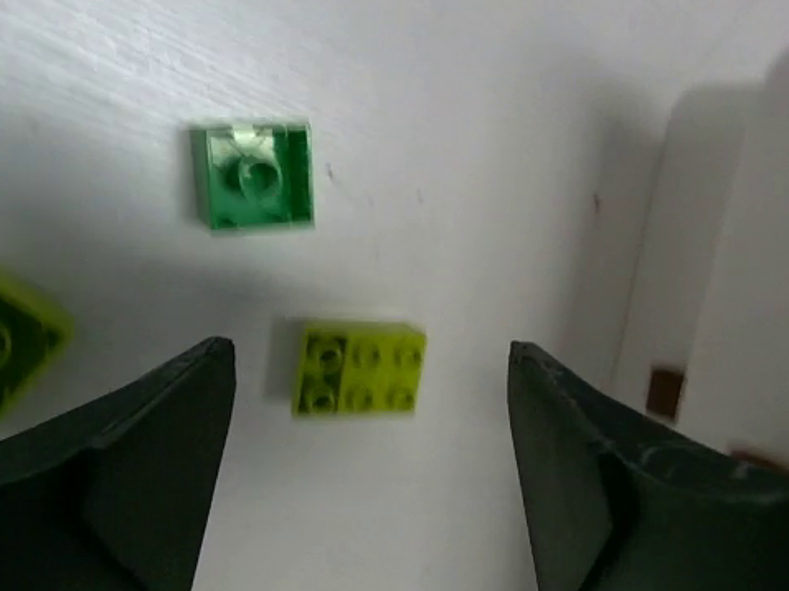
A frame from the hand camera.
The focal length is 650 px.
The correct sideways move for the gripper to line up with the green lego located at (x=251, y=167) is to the left.
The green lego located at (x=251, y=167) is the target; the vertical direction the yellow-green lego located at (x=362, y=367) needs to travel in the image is up.
